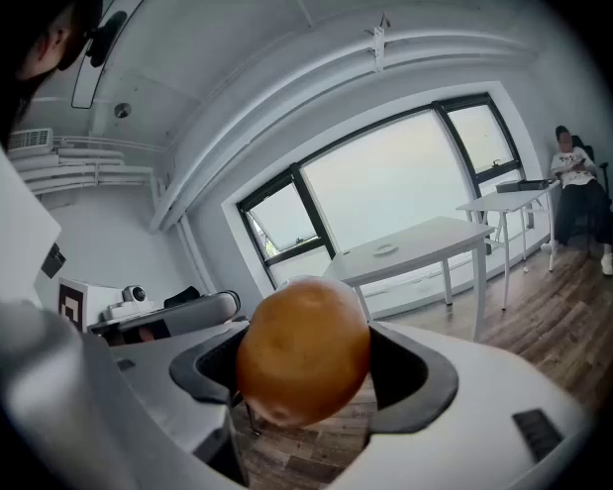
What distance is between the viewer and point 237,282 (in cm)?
180.1

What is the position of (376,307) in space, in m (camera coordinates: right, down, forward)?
(0.702, 0.620, 1.346)

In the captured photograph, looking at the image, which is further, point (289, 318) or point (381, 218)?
point (381, 218)

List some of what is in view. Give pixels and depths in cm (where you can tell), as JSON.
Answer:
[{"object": "seated person", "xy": [576, 176]}, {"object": "white tabletop", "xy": [438, 241], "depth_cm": 56.8}]

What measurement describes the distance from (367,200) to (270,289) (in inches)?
61.22

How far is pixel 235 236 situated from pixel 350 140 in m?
1.616

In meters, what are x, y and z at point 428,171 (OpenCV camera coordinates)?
(1.172, -0.711, 1.126)

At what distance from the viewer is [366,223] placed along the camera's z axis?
1.454 metres

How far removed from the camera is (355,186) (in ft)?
4.622

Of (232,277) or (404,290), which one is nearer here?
(404,290)

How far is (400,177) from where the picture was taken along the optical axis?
123.8cm

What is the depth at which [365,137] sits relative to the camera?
4.096ft

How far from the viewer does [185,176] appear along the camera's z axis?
1.067 m

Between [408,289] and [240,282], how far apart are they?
195.5 centimetres

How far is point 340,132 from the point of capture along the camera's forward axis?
1.158m

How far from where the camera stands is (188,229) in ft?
5.527

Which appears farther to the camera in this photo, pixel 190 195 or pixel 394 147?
pixel 190 195

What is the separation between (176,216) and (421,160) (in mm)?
2841
